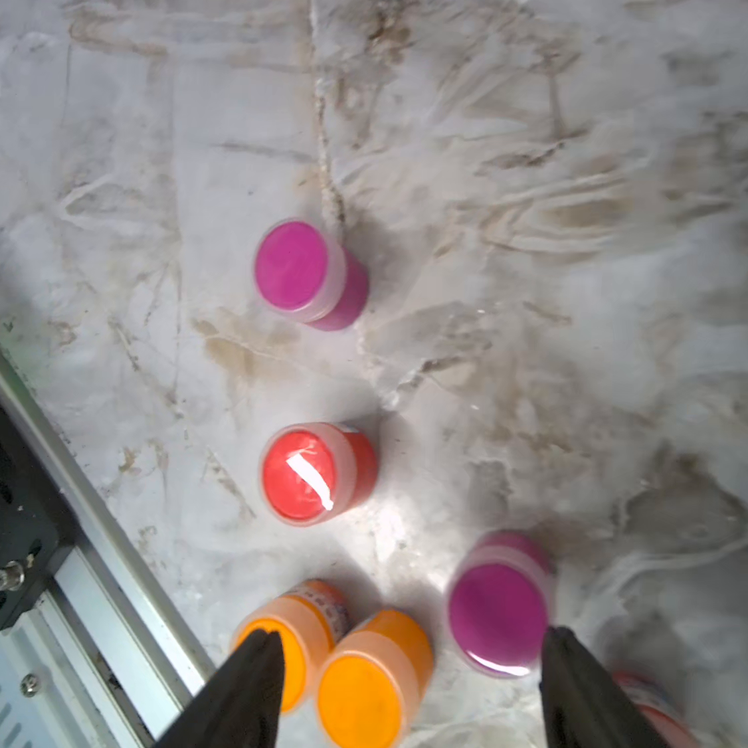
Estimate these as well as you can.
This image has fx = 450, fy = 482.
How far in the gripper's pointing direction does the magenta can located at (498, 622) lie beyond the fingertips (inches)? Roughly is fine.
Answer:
approximately 1 in
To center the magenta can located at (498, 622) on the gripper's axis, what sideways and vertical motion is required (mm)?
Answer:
24 mm to the right; 25 mm down
